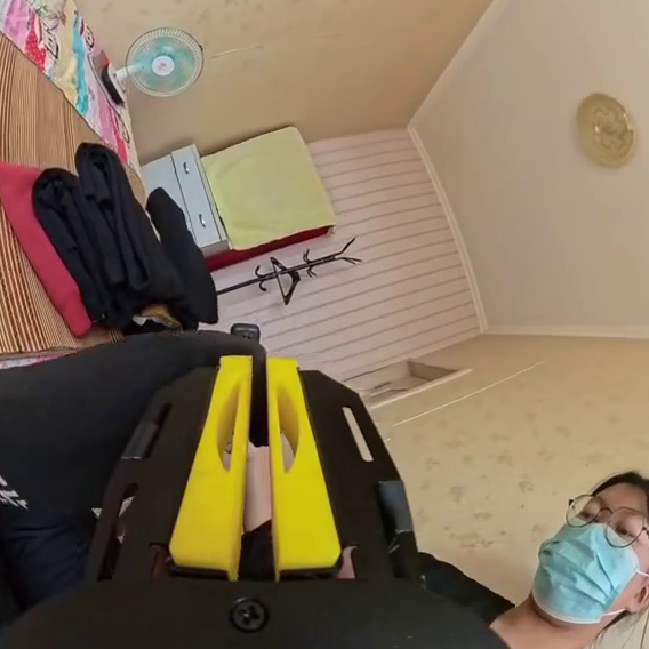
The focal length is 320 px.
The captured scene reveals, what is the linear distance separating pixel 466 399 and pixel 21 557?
2107 mm

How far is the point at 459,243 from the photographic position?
349.1 cm

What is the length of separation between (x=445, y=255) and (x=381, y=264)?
31.10 inches

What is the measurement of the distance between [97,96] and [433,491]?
228.5 cm

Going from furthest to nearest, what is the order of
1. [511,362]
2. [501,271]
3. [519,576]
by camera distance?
[501,271] > [511,362] > [519,576]

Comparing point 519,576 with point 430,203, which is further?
point 430,203

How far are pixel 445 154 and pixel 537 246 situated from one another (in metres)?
1.395

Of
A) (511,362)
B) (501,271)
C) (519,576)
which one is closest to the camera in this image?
(519,576)

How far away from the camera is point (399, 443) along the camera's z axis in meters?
1.599

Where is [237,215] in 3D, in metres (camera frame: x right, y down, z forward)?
(-0.738, -0.975, 2.713)

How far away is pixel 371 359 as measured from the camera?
3.288 m

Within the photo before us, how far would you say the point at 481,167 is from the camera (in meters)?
2.777

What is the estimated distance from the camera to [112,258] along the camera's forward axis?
57.4cm

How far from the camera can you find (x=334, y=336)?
125.63 inches

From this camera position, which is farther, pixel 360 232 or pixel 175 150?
pixel 360 232

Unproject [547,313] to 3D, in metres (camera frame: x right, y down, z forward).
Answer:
(2.022, -0.148, 2.597)

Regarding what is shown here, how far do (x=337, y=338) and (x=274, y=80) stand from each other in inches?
92.91

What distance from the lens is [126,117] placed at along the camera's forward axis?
1.468 m

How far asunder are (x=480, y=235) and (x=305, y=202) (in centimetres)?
181.8

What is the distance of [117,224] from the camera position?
567 mm

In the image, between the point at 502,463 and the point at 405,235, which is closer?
the point at 502,463

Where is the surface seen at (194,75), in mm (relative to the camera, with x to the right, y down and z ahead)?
(-649, -1439, 1445)

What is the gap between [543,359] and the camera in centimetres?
209.6
